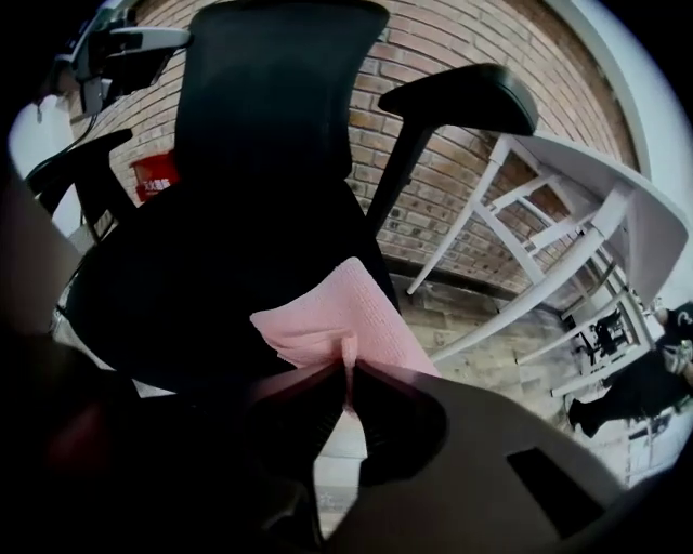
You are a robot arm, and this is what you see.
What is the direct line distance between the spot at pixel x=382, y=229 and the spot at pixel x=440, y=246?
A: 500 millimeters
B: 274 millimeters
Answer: B
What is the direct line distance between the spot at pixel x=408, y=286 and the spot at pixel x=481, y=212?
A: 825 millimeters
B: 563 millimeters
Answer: B
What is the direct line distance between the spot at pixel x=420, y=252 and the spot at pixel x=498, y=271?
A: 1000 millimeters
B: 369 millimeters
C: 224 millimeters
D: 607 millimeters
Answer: D
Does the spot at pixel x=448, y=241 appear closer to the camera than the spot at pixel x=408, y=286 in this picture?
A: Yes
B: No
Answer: A
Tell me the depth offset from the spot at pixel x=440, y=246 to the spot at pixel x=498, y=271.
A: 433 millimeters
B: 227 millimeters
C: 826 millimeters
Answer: B
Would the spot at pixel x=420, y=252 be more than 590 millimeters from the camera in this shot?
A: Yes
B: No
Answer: A
